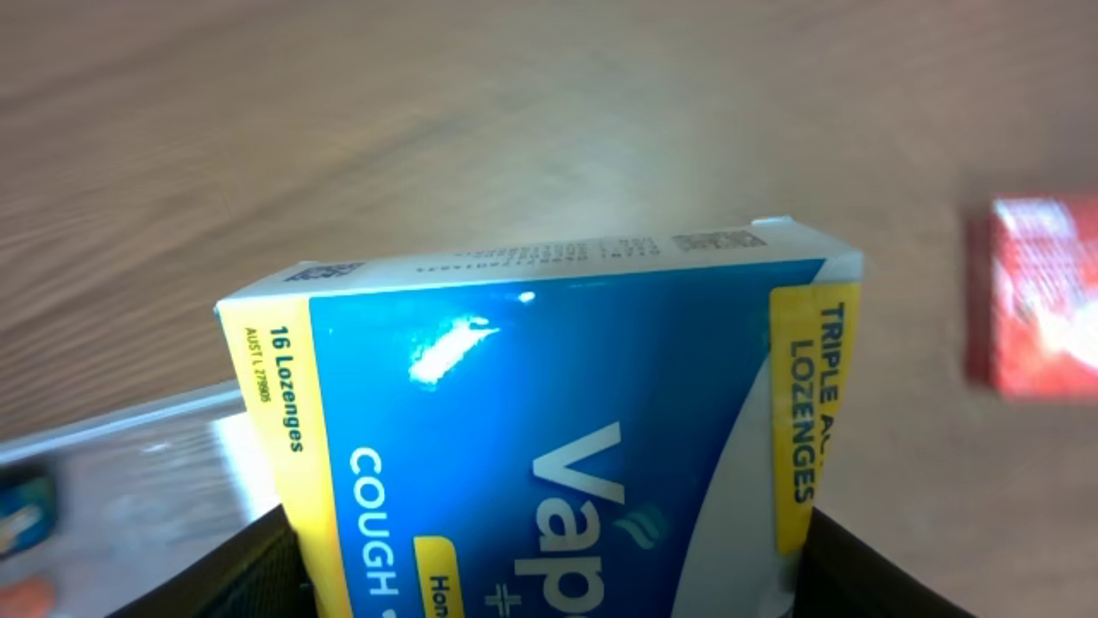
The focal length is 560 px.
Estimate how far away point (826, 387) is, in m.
0.064
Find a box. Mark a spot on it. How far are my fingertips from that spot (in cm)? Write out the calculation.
Where the fingertips would meet: at (542, 511), depth ≈ 9.5 cm
Box: at (542, 411), depth ≈ 6.6 cm
Forward = object depth - fingertip depth = 6.6 - 9.5 = -2.9 cm
Right of the fingertips ≈ 0.0 cm
Down from the fingertips ≈ -2.3 cm
Straight-line distance = sqrt(forward^2 + right^2 + down^2) = sqrt((-2.9)^2 + 0.0^2 + (-2.3)^2) = 3.7 cm
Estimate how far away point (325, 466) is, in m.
0.070
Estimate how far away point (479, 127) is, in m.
0.308
